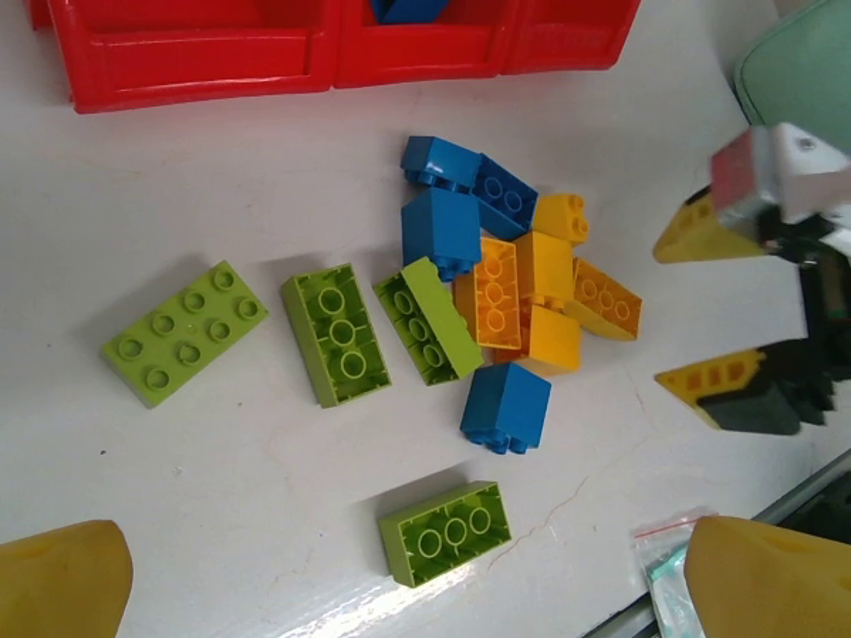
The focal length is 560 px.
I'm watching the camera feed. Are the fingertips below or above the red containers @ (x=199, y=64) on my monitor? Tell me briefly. The fingertips appear below the red containers @ (x=199, y=64) in the photo.
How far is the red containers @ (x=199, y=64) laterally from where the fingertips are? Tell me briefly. Approximately 8.7 cm to the left.
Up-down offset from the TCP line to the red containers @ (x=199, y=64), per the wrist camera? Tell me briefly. 7.6 cm up in the tool frame.
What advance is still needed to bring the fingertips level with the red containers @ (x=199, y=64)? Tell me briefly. About 19.3 cm.
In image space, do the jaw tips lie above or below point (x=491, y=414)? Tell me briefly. In the frame, the jaw tips are below point (x=491, y=414).
